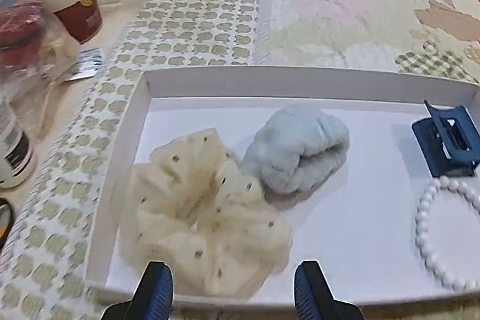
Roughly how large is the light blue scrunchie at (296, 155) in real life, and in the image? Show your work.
Physical span ≈ 6.2 cm
Edges: (267, 120), (327, 179)
Span in pixels = √((327 - 267)² + (179 - 120)²) = 84 px
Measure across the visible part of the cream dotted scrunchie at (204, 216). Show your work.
Physical span ≈ 11.5 cm
Edges: (144, 164), (254, 293)
Span in pixels = √((254 - 144)² + (293 - 164)²) = 170 px
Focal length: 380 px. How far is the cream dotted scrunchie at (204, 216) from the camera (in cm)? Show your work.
Depth = focal length × physical span / span in pixels = 380 × 11.5 / 170 = 25.7 cm
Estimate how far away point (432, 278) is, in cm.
23.7
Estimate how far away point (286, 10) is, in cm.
46.3
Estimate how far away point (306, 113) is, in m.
0.279
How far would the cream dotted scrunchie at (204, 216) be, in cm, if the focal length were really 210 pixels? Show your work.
Depth = focal length × physical span / span in pixels = 210 × 11.5 / 170 = 14.2 cm
